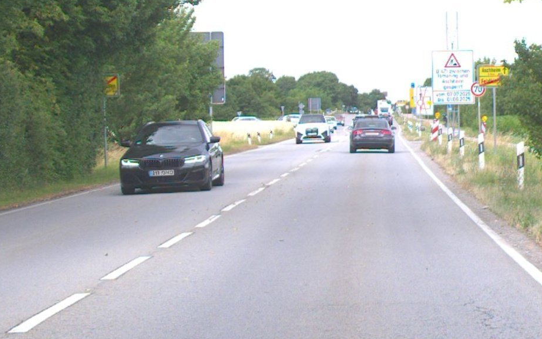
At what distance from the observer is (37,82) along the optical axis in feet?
138

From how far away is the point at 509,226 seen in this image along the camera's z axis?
26.6m

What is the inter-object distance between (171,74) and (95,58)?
20.7 m

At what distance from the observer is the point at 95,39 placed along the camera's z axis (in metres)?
48.0

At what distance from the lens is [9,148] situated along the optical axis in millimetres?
41267

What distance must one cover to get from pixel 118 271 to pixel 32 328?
16.4ft

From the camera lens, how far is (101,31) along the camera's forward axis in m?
49.6

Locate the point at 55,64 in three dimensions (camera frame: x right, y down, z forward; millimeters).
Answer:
(-4927, -2389, 46414)

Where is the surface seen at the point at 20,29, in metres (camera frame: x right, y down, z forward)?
(-5.12, -2.85, 41.71)

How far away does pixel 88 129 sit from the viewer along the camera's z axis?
164ft

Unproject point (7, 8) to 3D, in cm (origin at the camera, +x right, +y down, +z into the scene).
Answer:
(-479, -290, 3695)

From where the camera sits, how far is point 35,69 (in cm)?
4417

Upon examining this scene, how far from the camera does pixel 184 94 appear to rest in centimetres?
7643

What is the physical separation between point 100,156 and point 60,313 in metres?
38.9

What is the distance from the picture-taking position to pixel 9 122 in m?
40.6
